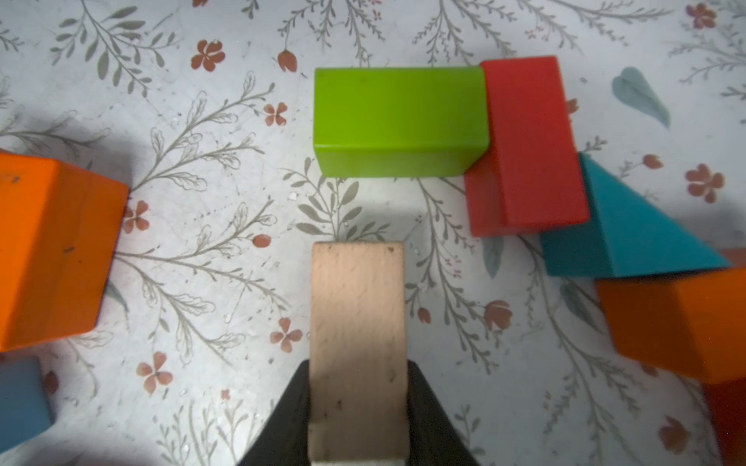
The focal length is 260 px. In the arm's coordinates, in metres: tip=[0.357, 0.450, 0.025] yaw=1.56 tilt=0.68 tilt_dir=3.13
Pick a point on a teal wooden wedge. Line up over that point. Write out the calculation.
Teal wooden wedge: pixel (630, 230)
Going straight down, the gripper lands at: (363, 377)
Offset right in the picture ≈ 0.086 m
Offset up in the picture ≈ 0.048 m
Picture right, in the arm's axes = (cos(yaw), sin(yaw)) = (cos(1.56), sin(1.56)) = (0.011, 1.000)
Picture up, in the arm's axes = (-sin(yaw), cos(yaw)) = (-1.000, 0.011)
Move = offset right * picture right + offset up * picture up = 0.086 * (0.011, 1.000) + 0.048 * (-1.000, 0.011) = (-0.047, 0.087) m
Target = tip + move = (0.357, 0.450) + (-0.047, 0.087) = (0.310, 0.537) m
Length of the move = sqrt((-0.047)^2 + 0.087^2) = 0.099 m
Lined up before moving (within 0.02 m)? 0.099 >= 0.02, so no
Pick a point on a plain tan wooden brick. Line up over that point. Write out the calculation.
Plain tan wooden brick: pixel (358, 307)
Going straight down, the gripper lands at: (363, 377)
Offset right in the picture ≈ -0.002 m
Offset up in the picture ≈ 0.024 m
Picture right, in the arm's axes = (cos(yaw), sin(yaw)) = (cos(1.56), sin(1.56)) = (0.011, 1.000)
Picture up, in the arm's axes = (-sin(yaw), cos(yaw)) = (-1.000, 0.011)
Move = offset right * picture right + offset up * picture up = -0.002 * (0.011, 1.000) + 0.024 * (-1.000, 0.011) = (-0.024, -0.002) m
Target = tip + move = (0.357, 0.450) + (-0.024, -0.002) = (0.333, 0.448) m
Length of the move = sqrt((-0.024)^2 + (-0.002)^2) = 0.024 m
Lined up before moving (within 0.02 m)? 0.024 >= 0.02, so no
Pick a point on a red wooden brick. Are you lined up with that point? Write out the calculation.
Red wooden brick: pixel (529, 140)
Going straight down, the gripper lands at: (363, 377)
Offset right in the picture ≈ 0.056 m
Offset up in the picture ≈ 0.077 m
Picture right, in the arm's axes = (cos(yaw), sin(yaw)) = (cos(1.56), sin(1.56)) = (0.011, 1.000)
Picture up, in the arm's axes = (-sin(yaw), cos(yaw)) = (-1.000, 0.011)
Move = offset right * picture right + offset up * picture up = 0.056 * (0.011, 1.000) + 0.077 * (-1.000, 0.011) = (-0.076, 0.057) m
Target = tip + move = (0.357, 0.450) + (-0.076, 0.057) = (0.281, 0.507) m
Length of the move = sqrt((-0.076)^2 + 0.057^2) = 0.095 m
Lined up (within 0.02 m)? 0.095 >= 0.02, so no
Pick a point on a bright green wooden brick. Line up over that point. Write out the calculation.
Bright green wooden brick: pixel (399, 117)
Going straight down, the gripper lands at: (363, 377)
Offset right in the picture ≈ 0.011 m
Offset up in the picture ≈ 0.083 m
Picture right, in the arm's axes = (cos(yaw), sin(yaw)) = (cos(1.56), sin(1.56)) = (0.011, 1.000)
Picture up, in the arm's axes = (-sin(yaw), cos(yaw)) = (-1.000, 0.011)
Move = offset right * picture right + offset up * picture up = 0.011 * (0.011, 1.000) + 0.083 * (-1.000, 0.011) = (-0.083, 0.012) m
Target = tip + move = (0.357, 0.450) + (-0.083, 0.012) = (0.274, 0.462) m
Length of the move = sqrt((-0.083)^2 + 0.012^2) = 0.084 m
Lined up before moving (within 0.02 m)? 0.084 >= 0.02, so no
